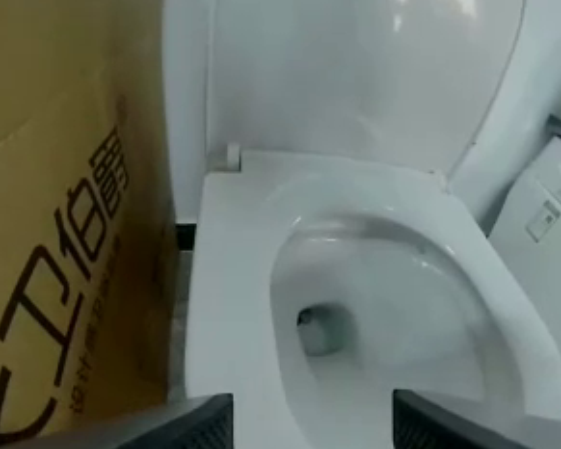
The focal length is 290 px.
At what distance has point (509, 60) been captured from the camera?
28.8 centimetres

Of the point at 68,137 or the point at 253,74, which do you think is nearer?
the point at 68,137

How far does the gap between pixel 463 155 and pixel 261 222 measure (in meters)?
0.32

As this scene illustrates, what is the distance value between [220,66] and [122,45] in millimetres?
119

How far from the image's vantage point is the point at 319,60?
29.2cm

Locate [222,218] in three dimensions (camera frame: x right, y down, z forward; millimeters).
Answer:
(-54, -6, 272)

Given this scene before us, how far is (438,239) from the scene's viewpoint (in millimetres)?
316

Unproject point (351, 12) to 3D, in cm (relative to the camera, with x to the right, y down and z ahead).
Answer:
(6.8, -22.0, 26.3)

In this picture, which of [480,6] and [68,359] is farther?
[480,6]

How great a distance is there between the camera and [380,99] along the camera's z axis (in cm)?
32.3

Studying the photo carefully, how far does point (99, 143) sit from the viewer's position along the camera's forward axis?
261 mm

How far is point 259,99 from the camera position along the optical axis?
1.016 feet

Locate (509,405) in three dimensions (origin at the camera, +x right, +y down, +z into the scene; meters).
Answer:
(0.207, 0.164, 0.187)

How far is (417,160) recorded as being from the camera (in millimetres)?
380

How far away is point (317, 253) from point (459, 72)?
30.7 cm

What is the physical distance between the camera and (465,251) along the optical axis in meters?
0.30

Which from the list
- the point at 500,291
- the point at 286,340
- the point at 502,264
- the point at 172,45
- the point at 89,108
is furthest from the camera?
the point at 172,45

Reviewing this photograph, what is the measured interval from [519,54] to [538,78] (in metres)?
0.10

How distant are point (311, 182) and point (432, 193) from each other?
0.17m

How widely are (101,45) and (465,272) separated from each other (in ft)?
1.44

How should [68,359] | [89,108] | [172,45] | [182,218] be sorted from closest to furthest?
[68,359], [89,108], [172,45], [182,218]

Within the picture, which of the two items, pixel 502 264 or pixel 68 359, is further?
pixel 502 264

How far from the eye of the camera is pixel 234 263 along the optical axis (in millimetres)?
240
